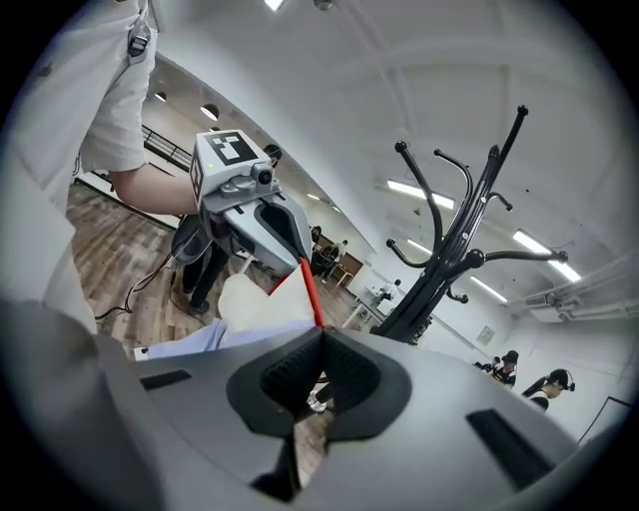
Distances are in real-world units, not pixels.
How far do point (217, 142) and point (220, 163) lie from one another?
0.037 m

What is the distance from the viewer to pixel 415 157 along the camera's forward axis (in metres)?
2.300

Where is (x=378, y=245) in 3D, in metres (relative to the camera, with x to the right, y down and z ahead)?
(2.121, -0.353, 5.722)

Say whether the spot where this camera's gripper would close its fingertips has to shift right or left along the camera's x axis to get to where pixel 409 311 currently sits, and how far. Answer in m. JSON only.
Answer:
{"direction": "right", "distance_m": 0.158}

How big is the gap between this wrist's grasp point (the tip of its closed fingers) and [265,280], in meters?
2.889

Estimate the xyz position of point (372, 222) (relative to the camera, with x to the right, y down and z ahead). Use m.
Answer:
(1.635, -1.086, 4.940)

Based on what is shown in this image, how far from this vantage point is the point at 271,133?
2057 millimetres

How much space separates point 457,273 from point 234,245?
0.366 meters

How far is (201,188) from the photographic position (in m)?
0.129

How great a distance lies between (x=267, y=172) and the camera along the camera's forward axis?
0.550 feet

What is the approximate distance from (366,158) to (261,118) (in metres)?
2.397

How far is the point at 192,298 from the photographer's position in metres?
1.236

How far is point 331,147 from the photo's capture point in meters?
2.872

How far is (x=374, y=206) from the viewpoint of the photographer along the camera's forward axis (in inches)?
183.69

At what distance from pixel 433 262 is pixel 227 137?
0.372 m

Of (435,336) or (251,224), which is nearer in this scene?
(251,224)

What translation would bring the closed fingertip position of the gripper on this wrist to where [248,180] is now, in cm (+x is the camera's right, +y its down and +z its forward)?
(-8.6, -14.3, 5.4)

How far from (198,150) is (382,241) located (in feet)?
19.975

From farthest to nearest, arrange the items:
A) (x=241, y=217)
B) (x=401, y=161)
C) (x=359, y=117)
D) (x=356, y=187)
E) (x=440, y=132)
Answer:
1. (x=356, y=187)
2. (x=401, y=161)
3. (x=359, y=117)
4. (x=440, y=132)
5. (x=241, y=217)

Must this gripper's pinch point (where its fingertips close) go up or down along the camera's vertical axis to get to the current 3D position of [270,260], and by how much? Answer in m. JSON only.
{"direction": "up", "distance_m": 0.046}

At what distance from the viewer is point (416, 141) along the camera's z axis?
1.988 metres

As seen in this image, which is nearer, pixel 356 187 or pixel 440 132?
pixel 440 132

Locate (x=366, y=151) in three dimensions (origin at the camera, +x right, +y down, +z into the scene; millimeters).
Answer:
(936, -2286, 2916)

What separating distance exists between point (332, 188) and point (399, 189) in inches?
60.94

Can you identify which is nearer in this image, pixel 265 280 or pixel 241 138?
pixel 241 138

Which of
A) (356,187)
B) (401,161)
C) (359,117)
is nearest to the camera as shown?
(359,117)

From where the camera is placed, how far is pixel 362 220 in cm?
456.5
